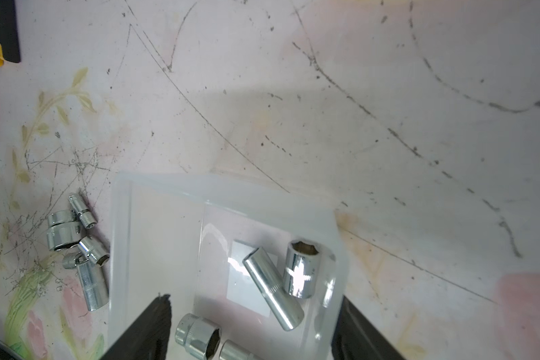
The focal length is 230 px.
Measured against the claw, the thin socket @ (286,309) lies right.
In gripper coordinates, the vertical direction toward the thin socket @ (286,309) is down.
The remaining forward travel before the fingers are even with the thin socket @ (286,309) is 3.4 cm.
